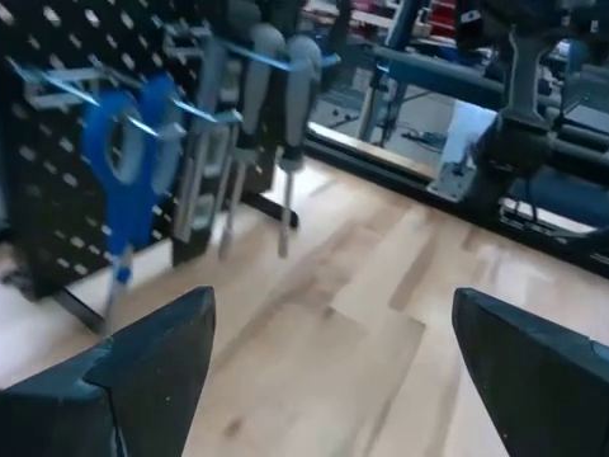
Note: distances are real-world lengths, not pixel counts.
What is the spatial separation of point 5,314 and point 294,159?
25.1cm

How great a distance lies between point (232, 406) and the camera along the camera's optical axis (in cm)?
28.2

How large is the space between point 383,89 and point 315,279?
0.918 m

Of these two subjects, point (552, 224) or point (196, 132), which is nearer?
point (196, 132)

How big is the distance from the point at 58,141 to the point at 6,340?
0.147 metres

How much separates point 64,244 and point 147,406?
283 mm

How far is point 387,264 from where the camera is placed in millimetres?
481

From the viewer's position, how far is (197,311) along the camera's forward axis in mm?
89

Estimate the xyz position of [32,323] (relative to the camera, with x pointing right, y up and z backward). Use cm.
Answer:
(-20.5, -7.1, -30.4)

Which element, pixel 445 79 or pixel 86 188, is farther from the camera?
pixel 445 79

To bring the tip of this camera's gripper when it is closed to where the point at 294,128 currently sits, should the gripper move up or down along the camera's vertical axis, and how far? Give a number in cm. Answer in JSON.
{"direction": "up", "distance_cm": 9.5}

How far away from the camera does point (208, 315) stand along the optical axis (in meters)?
0.098

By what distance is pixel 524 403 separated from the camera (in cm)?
7.9

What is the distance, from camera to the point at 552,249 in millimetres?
585

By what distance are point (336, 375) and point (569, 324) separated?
29.7 cm

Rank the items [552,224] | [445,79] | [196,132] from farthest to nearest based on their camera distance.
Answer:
[445,79] > [552,224] > [196,132]

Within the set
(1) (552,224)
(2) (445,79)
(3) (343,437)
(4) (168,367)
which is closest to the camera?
(4) (168,367)

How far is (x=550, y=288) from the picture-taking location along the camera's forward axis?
1.673ft

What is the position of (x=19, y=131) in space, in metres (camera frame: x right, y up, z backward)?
(-0.173, 0.059, -0.245)

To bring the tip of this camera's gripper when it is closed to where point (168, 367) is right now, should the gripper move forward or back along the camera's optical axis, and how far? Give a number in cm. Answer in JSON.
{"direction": "back", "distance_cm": 3.4}

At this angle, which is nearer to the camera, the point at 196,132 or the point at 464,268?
the point at 196,132

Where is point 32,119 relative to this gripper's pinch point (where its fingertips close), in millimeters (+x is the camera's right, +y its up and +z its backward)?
(-176, 87, -139)

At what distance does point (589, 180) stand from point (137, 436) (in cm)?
112.4

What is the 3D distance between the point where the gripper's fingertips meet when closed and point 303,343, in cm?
25.0

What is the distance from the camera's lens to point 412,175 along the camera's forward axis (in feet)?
2.266

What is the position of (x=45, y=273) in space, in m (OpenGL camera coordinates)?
(-0.193, -0.034, -0.301)

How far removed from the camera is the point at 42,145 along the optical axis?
261mm
